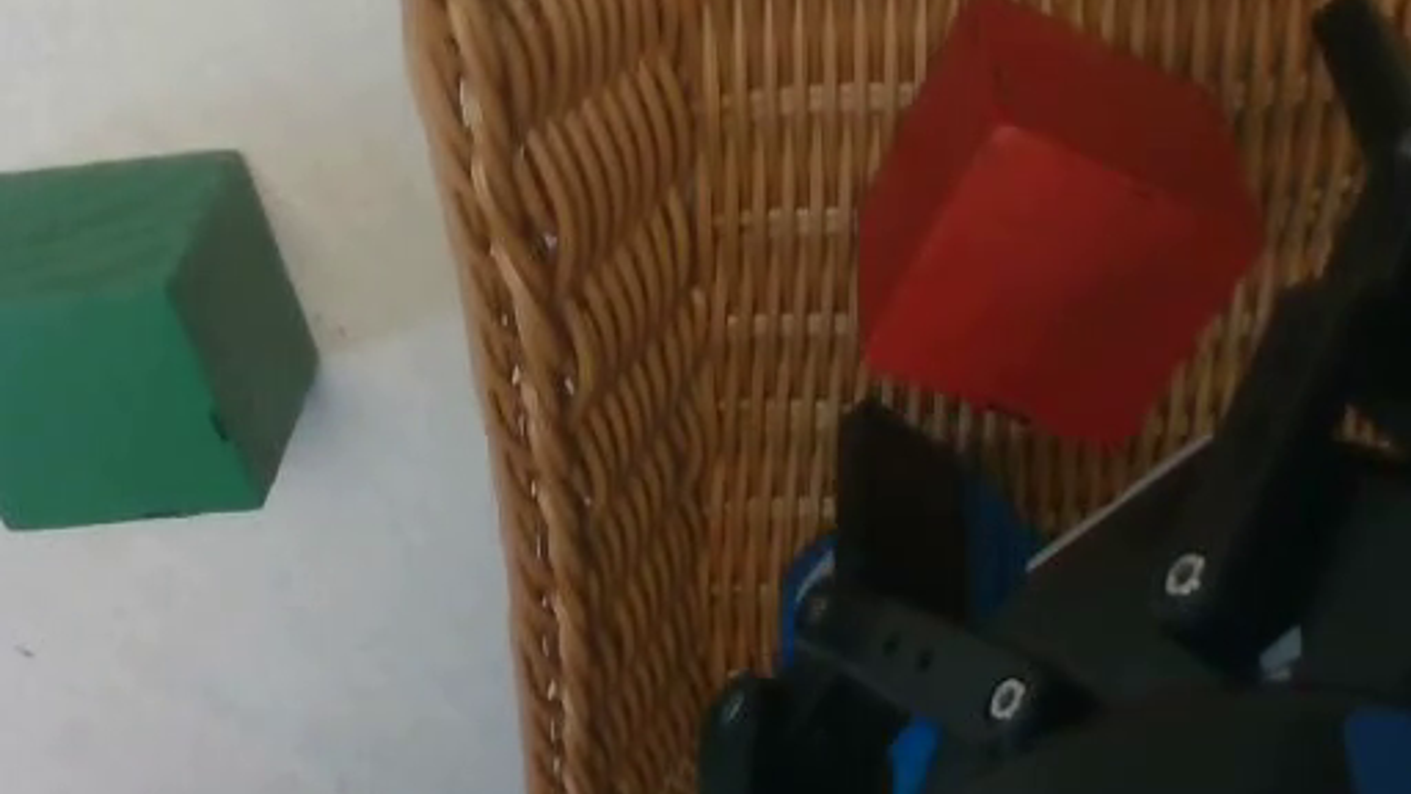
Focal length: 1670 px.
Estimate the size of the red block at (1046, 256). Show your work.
Real size ≈ 7.0 cm
Endpoints: (974, 408), (1140, 60)
Apparent size = √((1140 - 974)² + (408 - 60)²) = 386 px
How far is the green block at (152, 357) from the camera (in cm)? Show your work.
Real size ≈ 6.8 cm
Endpoints: (134, 161), (167, 516)
Apparent size = √((167 - 134)² + (516 - 161)²) = 357 px
Distance from the camera = focal length · real size / apparent size = 1670 · 6.8 / 357 = 31.8 cm
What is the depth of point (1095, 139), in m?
0.263
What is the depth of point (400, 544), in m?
0.387
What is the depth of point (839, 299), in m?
0.336
